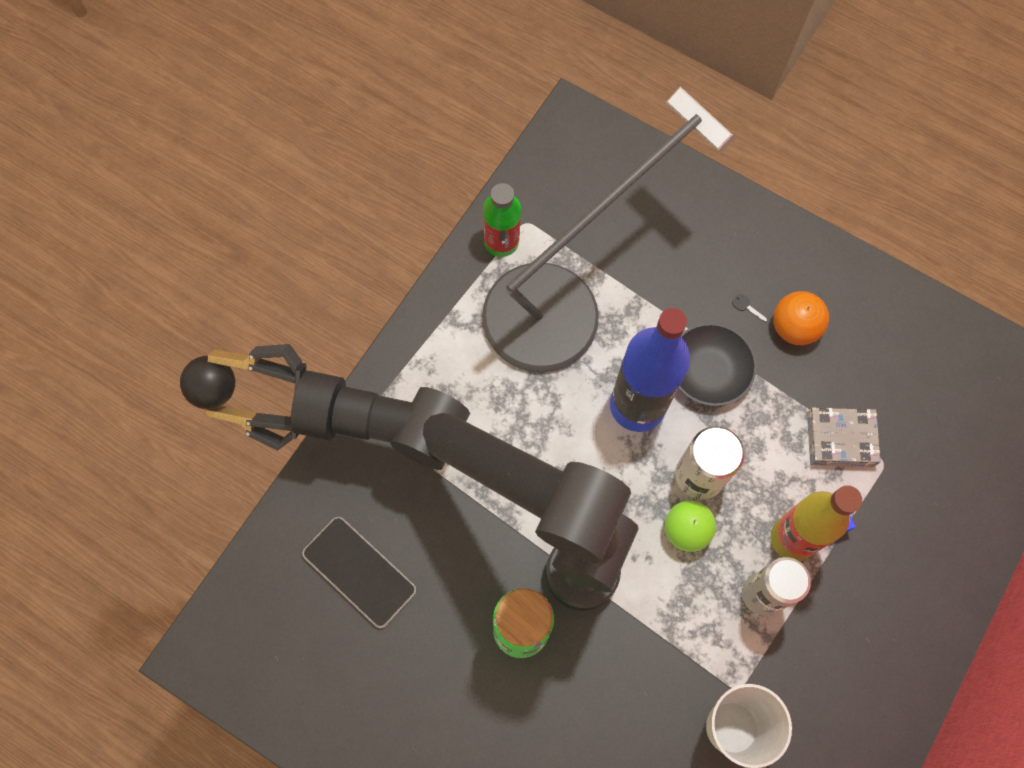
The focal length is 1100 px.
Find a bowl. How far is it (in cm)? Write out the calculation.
Location: (717, 364)
Edges: (716, 404), (720, 324)
Apparent span = √((720 − 716)² + (404 − 324)²) = 80 px
Real span ≈ 11.0 cm
Distance from the camera = focal length × real span / apparent span = 1100 × 11.0 / 80 = 151.2 cm
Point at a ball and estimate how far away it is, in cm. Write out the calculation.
Location: (207, 383)
Edges: (182, 373), (231, 395)
Apparent span = √((231 − 182)² + (395 − 373)²) = 54 px
Real span ≈ 6.4 cm
Distance from the camera = focal length × real span / apparent span = 1100 × 6.4 / 54 = 130.4 cm
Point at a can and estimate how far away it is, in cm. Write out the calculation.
Location: (776, 587)
Edges: (763, 568), (788, 606)
Apparent span = √((788 − 763)² + (606 − 568)²) = 45 px
Real span ≈ 5.1 cm
Distance from the camera = focal length × real span / apparent span = 1100 × 5.1 / 45 = 124.7 cm
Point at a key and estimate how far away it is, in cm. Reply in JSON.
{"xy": [745, 304], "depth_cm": 151.8}
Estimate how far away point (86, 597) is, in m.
2.197
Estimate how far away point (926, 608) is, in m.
1.393
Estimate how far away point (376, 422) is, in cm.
131.5
